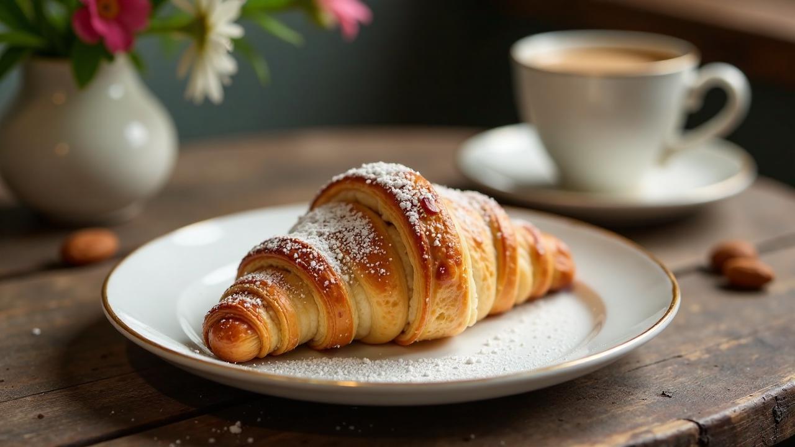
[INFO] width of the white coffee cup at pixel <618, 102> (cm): 7.9
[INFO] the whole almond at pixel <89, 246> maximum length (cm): 2.5
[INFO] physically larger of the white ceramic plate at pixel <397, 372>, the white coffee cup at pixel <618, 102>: white ceramic plate
